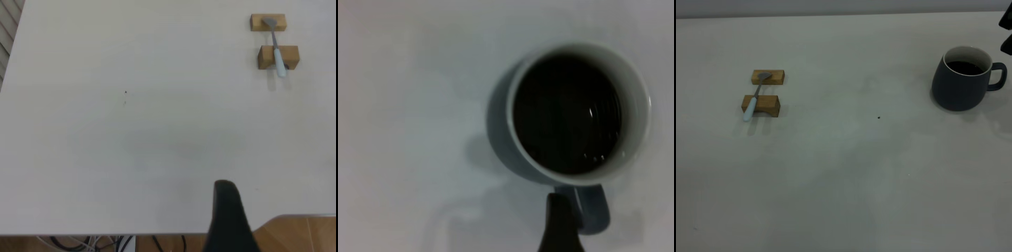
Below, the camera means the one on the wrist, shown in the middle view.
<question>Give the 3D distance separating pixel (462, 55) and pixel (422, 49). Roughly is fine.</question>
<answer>About 3cm, straight-line.</answer>
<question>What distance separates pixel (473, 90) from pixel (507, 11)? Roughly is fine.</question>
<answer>7cm or so.</answer>
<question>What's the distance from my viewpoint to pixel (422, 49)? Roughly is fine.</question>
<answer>Pixel (422, 49) sits about 25cm away.</answer>
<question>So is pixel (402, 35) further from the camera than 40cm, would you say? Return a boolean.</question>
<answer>False</answer>
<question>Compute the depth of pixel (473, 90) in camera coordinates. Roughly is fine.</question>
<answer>About 26cm from the camera.</answer>
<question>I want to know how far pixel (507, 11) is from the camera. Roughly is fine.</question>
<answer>It's roughly 26cm from the lens.</answer>
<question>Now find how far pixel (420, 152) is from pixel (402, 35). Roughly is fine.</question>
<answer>Estimated: 9cm.</answer>
